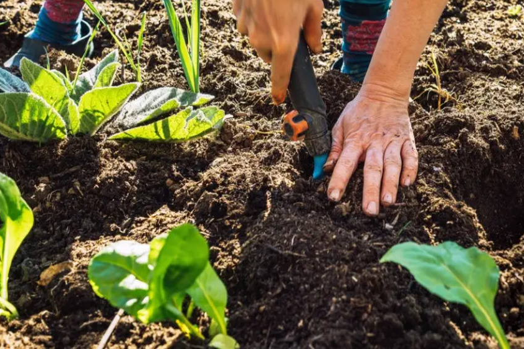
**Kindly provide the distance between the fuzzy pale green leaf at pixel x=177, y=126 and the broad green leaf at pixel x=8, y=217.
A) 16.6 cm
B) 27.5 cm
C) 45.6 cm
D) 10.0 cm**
B) 27.5 cm

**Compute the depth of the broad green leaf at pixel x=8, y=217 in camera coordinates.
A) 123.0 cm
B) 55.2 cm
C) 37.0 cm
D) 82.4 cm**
D) 82.4 cm

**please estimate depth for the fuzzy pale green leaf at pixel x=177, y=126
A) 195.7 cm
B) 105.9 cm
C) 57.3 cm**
B) 105.9 cm

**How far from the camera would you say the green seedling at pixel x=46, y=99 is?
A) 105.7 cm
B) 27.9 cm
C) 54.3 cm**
A) 105.7 cm

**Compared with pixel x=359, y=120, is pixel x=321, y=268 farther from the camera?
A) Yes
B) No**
B) No

